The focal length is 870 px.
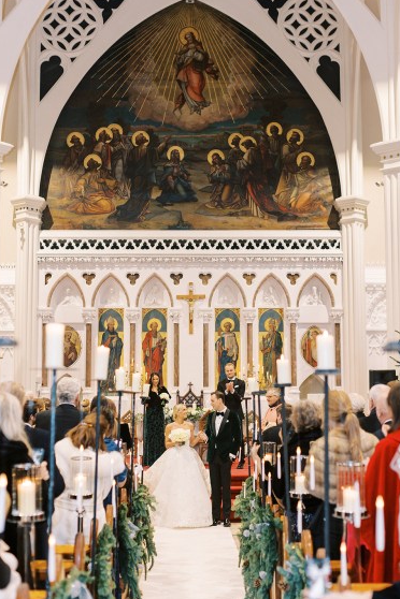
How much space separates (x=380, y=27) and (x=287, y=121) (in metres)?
7.23

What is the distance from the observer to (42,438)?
6.09 metres

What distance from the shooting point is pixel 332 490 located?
5158mm

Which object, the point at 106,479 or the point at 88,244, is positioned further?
the point at 88,244

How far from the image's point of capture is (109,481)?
20.4ft

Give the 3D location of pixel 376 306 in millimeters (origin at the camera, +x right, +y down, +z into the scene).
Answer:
(3951, 156, 19306)

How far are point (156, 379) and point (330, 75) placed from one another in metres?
8.39

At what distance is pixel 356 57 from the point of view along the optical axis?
1909 centimetres

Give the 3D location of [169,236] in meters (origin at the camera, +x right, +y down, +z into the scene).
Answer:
(-0.70, -1.44, 19.82)

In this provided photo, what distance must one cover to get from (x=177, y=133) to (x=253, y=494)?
43.7 ft

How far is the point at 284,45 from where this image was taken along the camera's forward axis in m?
20.0

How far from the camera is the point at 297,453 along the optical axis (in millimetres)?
6002

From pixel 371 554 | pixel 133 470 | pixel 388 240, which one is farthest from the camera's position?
pixel 388 240

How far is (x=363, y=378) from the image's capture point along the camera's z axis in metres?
18.1

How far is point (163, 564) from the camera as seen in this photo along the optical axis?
954 cm

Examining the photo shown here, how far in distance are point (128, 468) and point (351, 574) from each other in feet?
16.2

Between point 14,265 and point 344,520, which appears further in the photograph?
point 14,265

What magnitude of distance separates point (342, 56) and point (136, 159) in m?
5.32

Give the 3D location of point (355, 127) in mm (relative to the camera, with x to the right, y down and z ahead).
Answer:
(3484, -3870, 19352)

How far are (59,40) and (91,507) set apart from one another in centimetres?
1575

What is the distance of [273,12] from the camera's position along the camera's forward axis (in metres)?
20.2

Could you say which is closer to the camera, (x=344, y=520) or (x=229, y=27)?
(x=344, y=520)

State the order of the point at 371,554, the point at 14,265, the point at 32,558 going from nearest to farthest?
1. the point at 32,558
2. the point at 371,554
3. the point at 14,265
